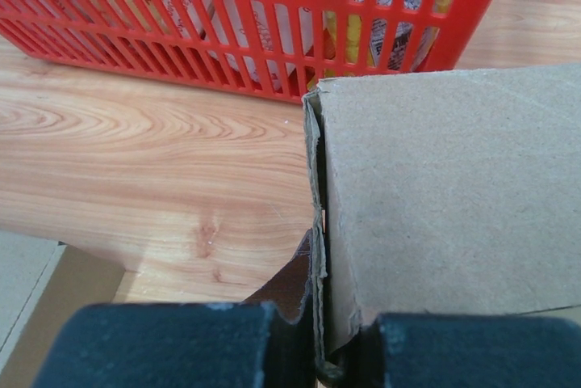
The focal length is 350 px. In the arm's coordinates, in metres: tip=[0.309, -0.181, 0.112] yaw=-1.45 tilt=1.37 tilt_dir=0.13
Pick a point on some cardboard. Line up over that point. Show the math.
Cardboard: pixel (46, 279)
Where the gripper would land: (328, 238)
Gap right in the image ≈ -0.154 m
Gap up in the image ≈ -0.008 m
Image right, in the arm's axes = (cos(yaw), sin(yaw)) = (cos(-1.45), sin(-1.45)) = (0.121, -0.993)
Image up, in the arm's axes = (-sin(yaw), cos(yaw)) = (0.993, 0.121)
Move = gap right · image right + gap up · image up = -0.154 · (0.121, -0.993) + (-0.008) · (0.993, 0.121) = (-0.027, 0.152) m
Goal = tip + move = (0.309, -0.181) + (-0.027, 0.152) = (0.282, -0.029) m
Length of the move = √((-0.027)² + 0.152²) = 0.154 m
Lined up before moving (within 0.02 m)? 0.154 ≥ 0.02, so no
